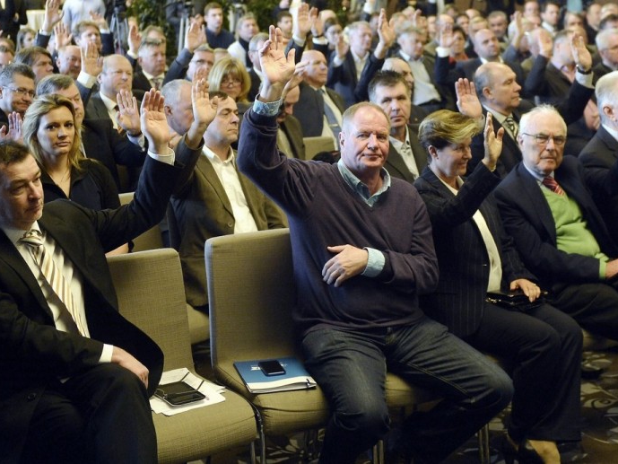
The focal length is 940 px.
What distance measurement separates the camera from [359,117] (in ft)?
10.3

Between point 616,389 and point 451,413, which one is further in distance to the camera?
point 616,389

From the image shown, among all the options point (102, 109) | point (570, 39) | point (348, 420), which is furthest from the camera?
point (570, 39)

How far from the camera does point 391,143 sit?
181 inches

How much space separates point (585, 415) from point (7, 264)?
2282mm

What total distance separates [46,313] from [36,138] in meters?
1.03

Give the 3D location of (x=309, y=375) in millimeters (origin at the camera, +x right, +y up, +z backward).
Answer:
(3, -441, -2908)

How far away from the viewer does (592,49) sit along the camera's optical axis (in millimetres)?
8674

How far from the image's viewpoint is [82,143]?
4.27m

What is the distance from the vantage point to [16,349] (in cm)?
245

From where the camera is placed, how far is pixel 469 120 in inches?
134

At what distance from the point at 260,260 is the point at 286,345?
0.30 metres

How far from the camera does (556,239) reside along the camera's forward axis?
12.0 feet

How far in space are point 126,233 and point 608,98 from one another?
234 centimetres

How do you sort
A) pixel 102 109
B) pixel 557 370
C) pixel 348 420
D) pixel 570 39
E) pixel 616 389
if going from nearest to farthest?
pixel 348 420 → pixel 557 370 → pixel 616 389 → pixel 102 109 → pixel 570 39

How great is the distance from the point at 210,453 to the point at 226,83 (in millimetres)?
2656

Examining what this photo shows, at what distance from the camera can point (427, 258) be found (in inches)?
122

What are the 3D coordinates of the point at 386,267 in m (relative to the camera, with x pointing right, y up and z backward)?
(0.24, -0.11, -2.94)

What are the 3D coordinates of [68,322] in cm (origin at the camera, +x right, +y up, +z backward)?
(-66, -25, -263)

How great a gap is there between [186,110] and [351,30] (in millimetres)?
3969

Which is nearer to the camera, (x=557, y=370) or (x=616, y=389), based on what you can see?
(x=557, y=370)

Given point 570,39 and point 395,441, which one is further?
point 570,39

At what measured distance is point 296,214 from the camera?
9.82ft
